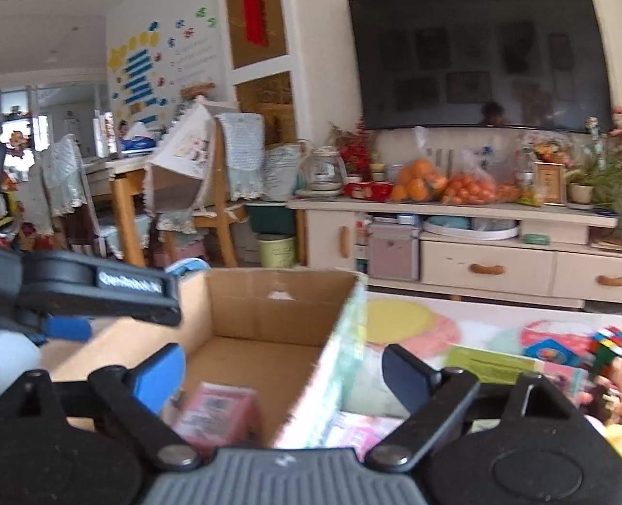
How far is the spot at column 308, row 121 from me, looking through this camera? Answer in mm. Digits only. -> 1765
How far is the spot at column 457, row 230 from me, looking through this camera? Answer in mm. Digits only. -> 1300
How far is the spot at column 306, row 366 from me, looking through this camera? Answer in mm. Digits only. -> 386
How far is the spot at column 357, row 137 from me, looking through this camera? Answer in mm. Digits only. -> 1634
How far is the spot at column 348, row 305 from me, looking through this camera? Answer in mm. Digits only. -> 304
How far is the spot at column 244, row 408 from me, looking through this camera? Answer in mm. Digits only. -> 230
